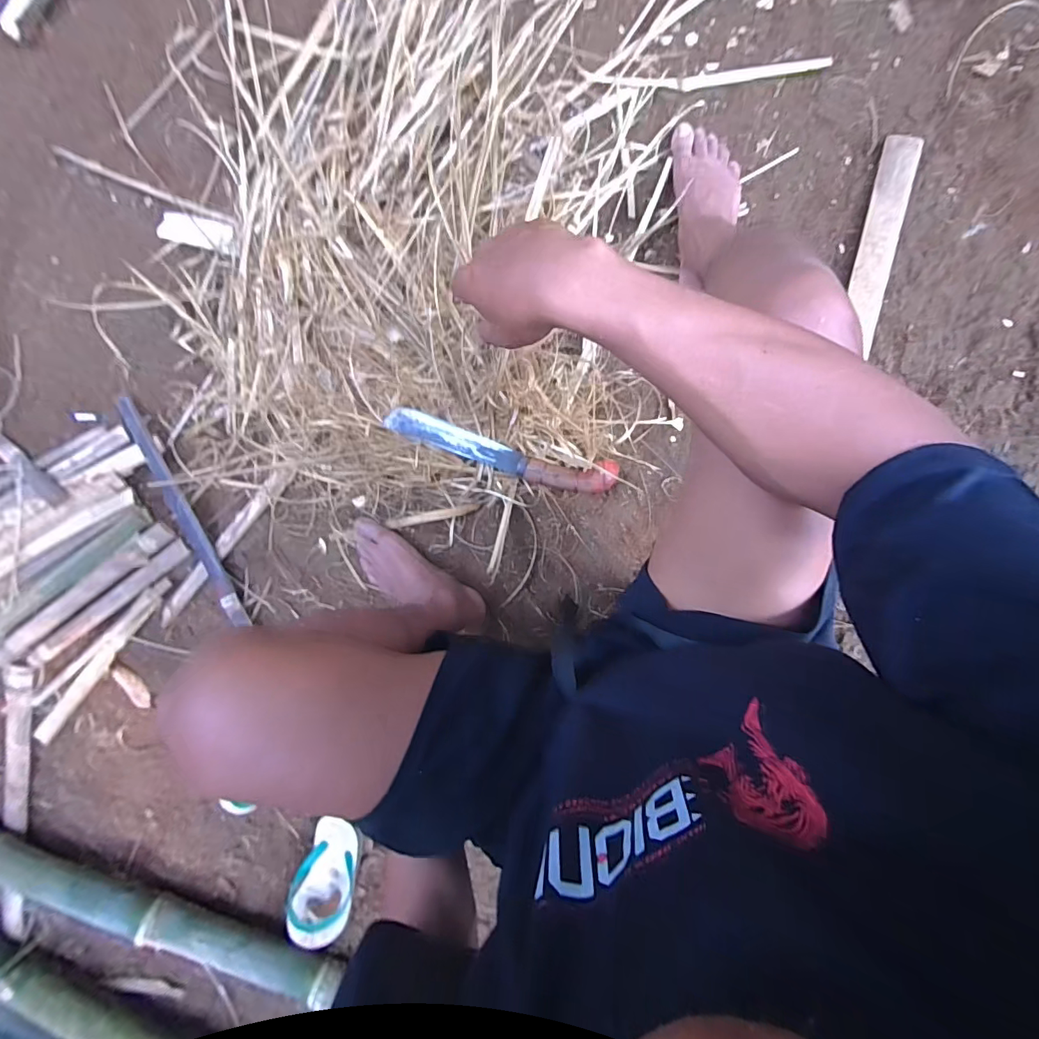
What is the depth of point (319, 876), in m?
0.817
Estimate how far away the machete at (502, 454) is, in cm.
70.3
